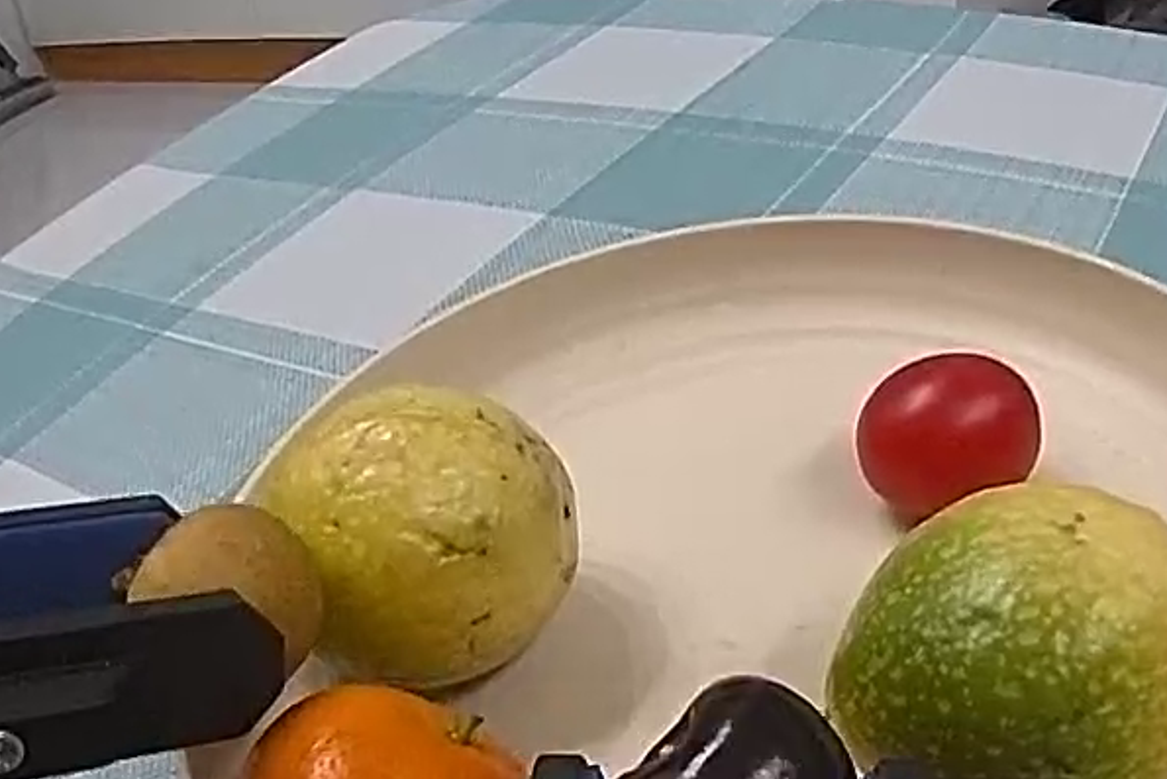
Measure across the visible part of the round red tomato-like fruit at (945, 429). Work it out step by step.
Physical span ≈ 3.2 cm
Edge pixels: (860, 463), (1032, 395)
Apparent span = √((1032 − 860)² + (463 − 395)²) = 185 px
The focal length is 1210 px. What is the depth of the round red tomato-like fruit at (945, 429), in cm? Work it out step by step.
Depth = focal length × physical span / apparent span = 1210 × 3.2 / 185 = 20.9 cm
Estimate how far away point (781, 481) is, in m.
0.227
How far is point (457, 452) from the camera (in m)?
0.173
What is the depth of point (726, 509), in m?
0.223
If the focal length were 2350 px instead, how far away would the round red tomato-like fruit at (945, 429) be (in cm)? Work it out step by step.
Depth = focal length × physical span / apparent span = 2350 × 3.2 / 185 = 40.6 cm
